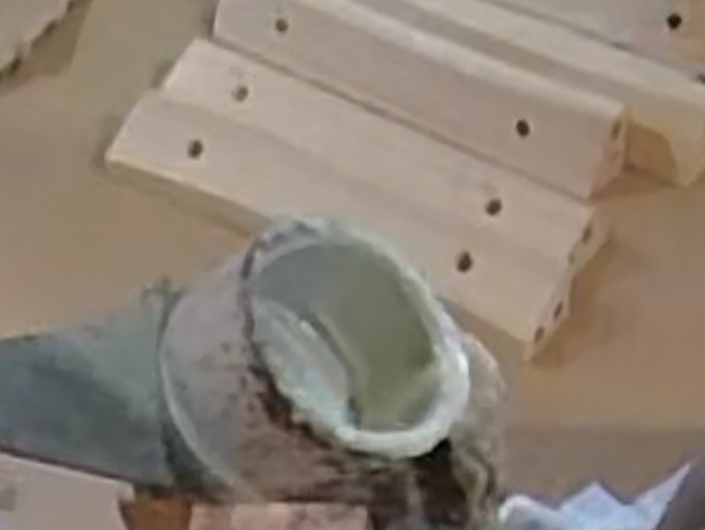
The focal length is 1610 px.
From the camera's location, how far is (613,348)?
28.70 inches

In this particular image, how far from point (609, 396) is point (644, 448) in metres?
0.028

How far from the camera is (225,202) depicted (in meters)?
0.793

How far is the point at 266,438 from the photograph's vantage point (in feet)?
1.568

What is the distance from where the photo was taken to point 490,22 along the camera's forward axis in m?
0.843

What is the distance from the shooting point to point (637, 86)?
81.2 cm

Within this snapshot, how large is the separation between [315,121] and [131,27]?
0.499 feet

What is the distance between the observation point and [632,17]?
0.846 metres

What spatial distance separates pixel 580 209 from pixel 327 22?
0.183m

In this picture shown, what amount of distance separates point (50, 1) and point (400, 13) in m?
0.217

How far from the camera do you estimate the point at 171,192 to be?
0.803 meters

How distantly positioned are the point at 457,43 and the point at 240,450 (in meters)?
0.405

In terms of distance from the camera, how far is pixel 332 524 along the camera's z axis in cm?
48.5

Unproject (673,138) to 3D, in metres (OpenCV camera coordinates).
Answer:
(0.159, -0.063, 0.805)

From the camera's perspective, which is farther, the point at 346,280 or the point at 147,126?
the point at 147,126

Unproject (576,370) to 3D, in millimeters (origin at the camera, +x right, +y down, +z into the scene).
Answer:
(100, 47, 720)

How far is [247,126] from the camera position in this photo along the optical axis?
81.7 cm

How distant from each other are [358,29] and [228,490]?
41.5 cm

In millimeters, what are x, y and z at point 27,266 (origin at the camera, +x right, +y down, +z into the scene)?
(-162, 1, 800)
